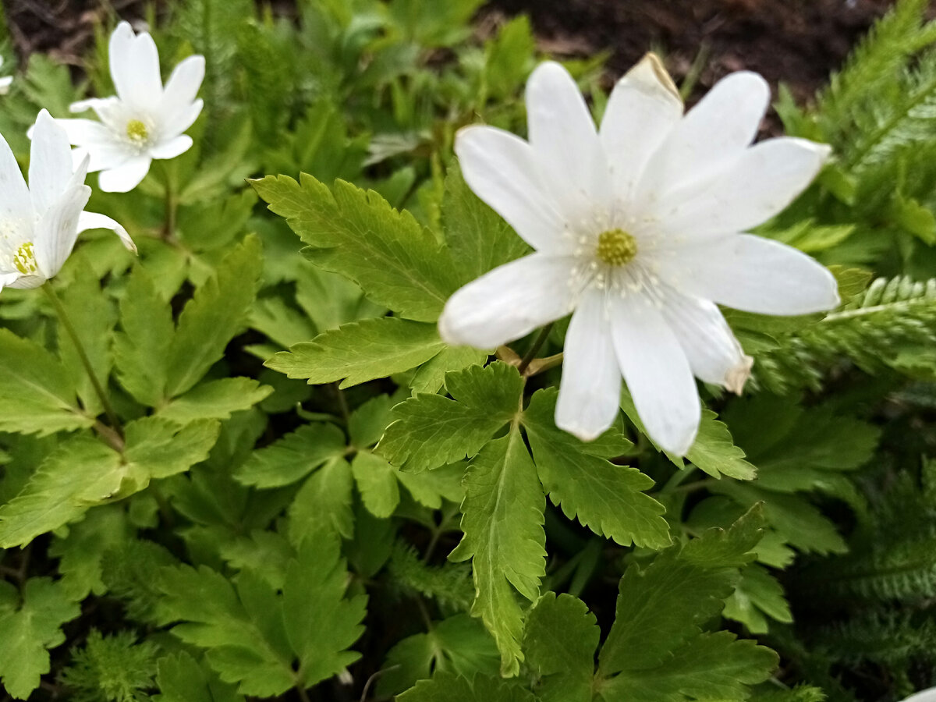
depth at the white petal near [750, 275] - 100 mm
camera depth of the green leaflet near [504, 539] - 114 mm
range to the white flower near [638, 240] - 106 mm
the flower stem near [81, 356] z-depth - 130 mm
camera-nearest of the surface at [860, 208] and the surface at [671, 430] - The surface at [671, 430]
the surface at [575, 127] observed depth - 97 mm
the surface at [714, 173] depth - 100 mm
